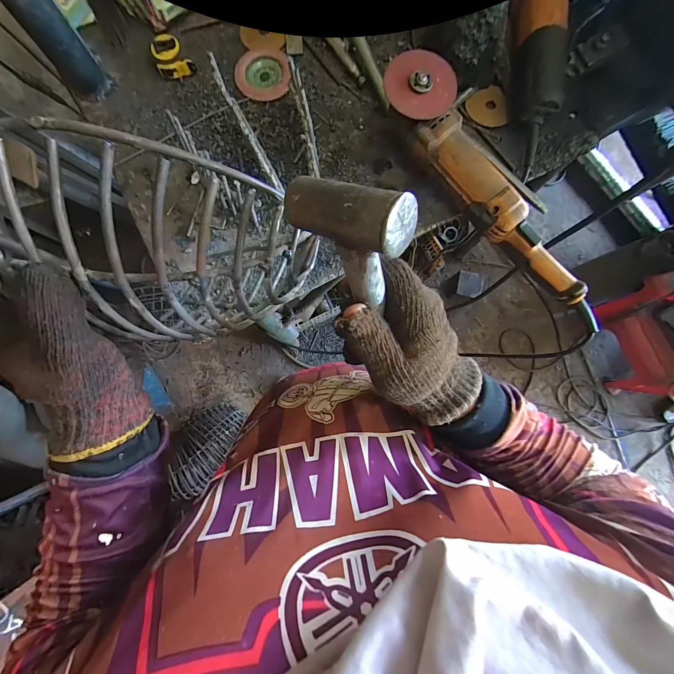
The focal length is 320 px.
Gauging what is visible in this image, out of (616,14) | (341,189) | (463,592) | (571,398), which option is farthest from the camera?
(571,398)

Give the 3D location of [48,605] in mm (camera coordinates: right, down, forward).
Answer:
(-214, 200, 238)

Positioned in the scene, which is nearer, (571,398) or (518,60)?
(518,60)

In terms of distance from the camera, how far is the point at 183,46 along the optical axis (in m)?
0.489

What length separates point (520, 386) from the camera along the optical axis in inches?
52.13

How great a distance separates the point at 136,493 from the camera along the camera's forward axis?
0.879ft

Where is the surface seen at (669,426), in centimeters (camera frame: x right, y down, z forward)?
(131.2, 35.5, 126.1)

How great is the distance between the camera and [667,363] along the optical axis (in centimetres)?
109.7

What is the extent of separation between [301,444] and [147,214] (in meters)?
0.409

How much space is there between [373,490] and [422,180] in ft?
1.394

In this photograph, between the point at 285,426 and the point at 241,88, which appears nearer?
the point at 285,426

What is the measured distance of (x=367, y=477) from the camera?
0.253 meters

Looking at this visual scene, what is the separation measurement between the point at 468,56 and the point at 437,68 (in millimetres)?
79

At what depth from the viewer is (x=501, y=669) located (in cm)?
11.5

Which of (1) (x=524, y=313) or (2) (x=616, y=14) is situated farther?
(1) (x=524, y=313)

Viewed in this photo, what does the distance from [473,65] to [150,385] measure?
1.366 metres

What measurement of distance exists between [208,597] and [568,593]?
177 mm

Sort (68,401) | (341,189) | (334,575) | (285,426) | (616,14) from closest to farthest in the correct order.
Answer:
(341,189), (334,575), (68,401), (285,426), (616,14)

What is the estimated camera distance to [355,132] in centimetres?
49.2

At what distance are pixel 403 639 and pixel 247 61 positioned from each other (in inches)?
26.57

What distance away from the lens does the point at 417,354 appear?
0.734 ft

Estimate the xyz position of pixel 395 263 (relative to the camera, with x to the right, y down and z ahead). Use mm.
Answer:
(41, -51, 222)

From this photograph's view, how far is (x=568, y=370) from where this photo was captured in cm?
132.7
